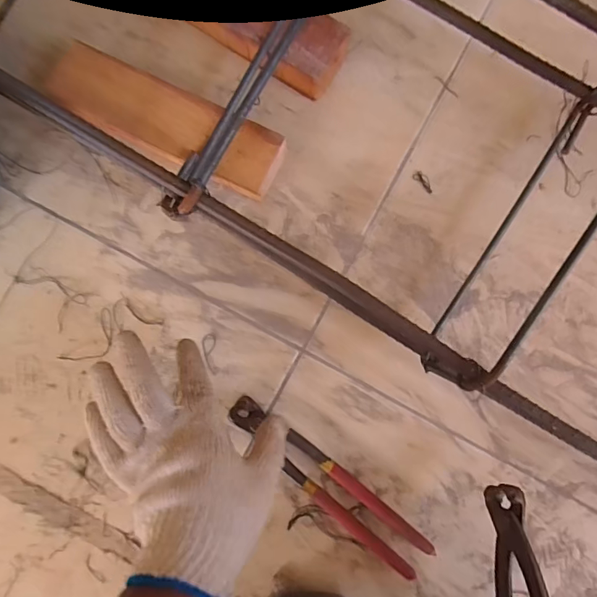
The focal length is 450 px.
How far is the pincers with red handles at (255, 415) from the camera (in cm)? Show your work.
Endpoints: (228, 414), (415, 573)
True size ≈ 22.8 cm
Apparent size = √((415 - 228)² + (573 - 414)²) = 245 px
Depth = focal length · true size / apparent size = 450 · 22.8 / 245 = 41.9 cm
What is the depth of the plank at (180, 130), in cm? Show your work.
Endpoints: (51, 69), (276, 174)
True size ≈ 23.6 cm
Apparent size = √((276 - 51)² + (174 - 69)²) = 248 px
Depth = focal length · true size / apparent size = 450 · 23.6 / 248 = 42.8 cm
